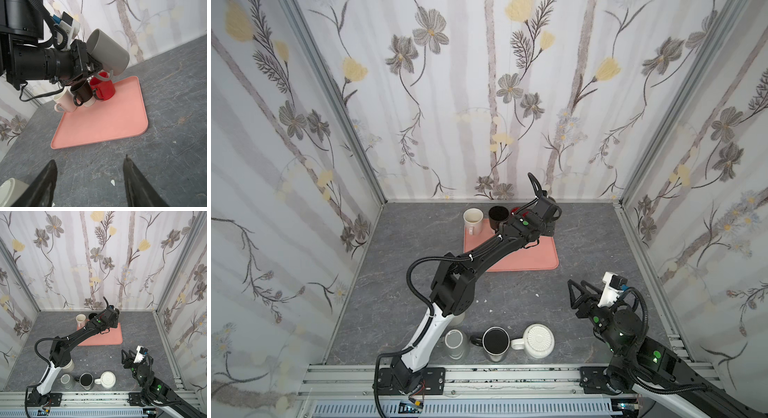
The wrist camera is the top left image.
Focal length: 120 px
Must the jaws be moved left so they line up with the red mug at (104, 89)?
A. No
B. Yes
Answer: A
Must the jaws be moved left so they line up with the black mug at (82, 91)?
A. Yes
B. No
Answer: A
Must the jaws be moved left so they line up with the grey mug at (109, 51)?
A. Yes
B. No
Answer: B
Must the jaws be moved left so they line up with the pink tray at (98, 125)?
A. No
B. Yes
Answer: A
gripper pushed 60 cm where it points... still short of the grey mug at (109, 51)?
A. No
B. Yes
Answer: A
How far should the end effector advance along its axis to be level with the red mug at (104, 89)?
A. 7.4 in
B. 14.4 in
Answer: B
